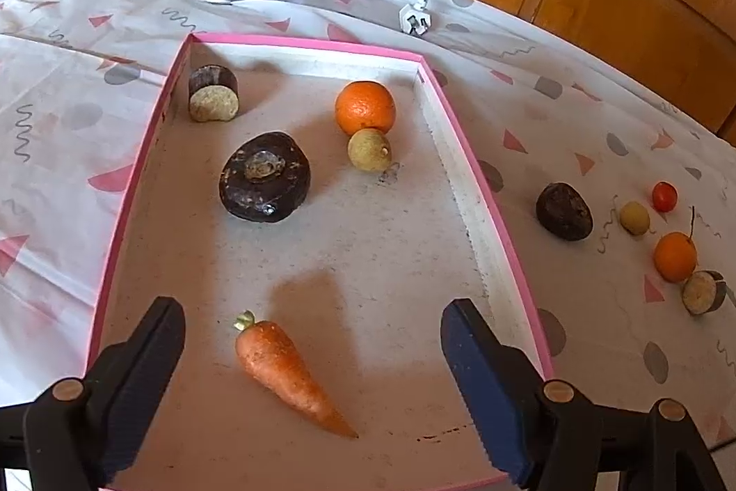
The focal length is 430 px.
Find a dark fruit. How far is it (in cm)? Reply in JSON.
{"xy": [266, 176], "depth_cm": 21.0}
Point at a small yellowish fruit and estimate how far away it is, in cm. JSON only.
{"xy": [371, 154], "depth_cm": 24.6}
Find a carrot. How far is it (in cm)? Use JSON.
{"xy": [266, 352], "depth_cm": 15.6}
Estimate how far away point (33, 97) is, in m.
0.28
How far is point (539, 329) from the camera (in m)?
0.17
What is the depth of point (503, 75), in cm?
37.7
